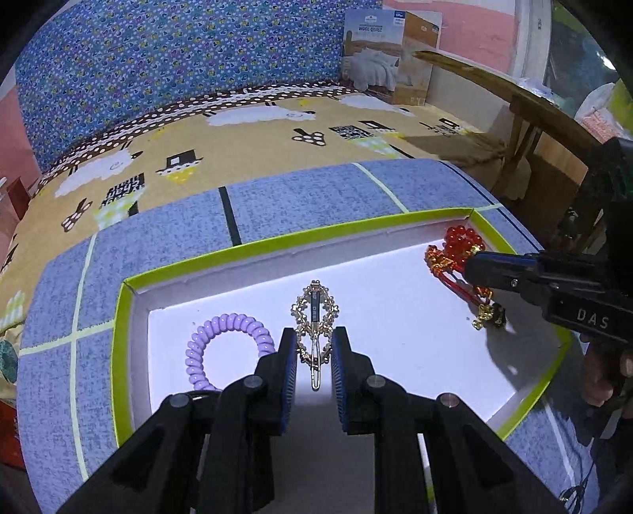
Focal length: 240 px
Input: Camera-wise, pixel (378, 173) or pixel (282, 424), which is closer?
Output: Pixel (282, 424)
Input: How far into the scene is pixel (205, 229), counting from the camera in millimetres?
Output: ~188 mm
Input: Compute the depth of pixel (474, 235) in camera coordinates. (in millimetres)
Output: ~181 mm
